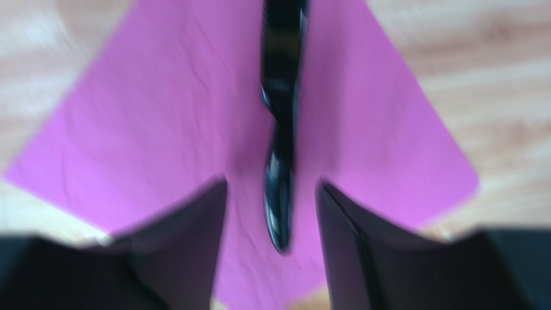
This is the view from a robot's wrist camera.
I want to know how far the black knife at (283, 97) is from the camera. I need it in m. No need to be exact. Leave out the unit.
0.14

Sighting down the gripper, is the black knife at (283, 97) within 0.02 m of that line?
no

